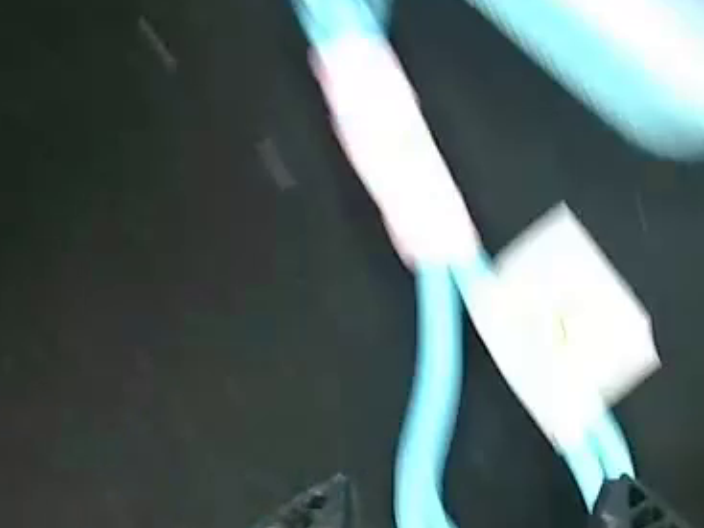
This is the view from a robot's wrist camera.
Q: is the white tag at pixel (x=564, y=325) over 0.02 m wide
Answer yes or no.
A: yes
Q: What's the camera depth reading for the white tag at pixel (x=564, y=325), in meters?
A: approximately 0.178 m
